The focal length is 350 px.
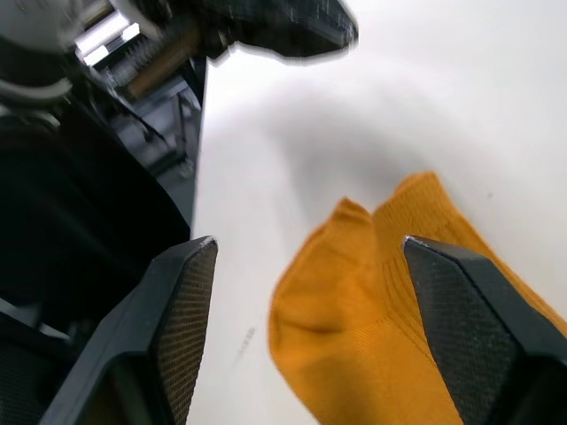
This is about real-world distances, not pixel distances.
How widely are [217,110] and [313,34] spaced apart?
29.6cm

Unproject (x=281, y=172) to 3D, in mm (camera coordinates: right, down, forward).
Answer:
(-2, -30, 266)

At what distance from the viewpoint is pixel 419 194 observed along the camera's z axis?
6.91 inches

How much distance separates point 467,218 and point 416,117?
0.095m

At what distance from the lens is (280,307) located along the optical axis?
16.5 centimetres

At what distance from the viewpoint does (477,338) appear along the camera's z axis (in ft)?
0.212

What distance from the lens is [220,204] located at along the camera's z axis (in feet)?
0.912

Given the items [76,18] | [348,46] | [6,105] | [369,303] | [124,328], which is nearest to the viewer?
[124,328]

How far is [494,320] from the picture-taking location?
0.200 feet

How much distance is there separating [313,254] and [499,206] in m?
0.092

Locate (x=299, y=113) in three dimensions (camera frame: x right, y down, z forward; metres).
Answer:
(0.014, -0.086, 0.304)

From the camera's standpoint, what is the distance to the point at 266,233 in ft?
0.756

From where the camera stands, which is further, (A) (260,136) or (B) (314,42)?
(A) (260,136)

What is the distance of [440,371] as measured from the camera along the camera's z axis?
7.7 cm

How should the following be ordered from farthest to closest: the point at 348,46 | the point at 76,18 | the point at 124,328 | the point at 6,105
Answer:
1. the point at 6,105
2. the point at 76,18
3. the point at 348,46
4. the point at 124,328

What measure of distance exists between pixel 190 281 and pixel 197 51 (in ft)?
0.427

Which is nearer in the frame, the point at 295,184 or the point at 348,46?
the point at 348,46

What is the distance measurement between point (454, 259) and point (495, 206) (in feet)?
0.353

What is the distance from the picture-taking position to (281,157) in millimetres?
278

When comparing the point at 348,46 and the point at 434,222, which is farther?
the point at 434,222

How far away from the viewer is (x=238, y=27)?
0.140 metres

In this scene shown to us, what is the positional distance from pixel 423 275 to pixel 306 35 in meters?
0.089

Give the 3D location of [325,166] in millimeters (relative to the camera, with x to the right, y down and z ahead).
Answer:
(30, -32, 245)
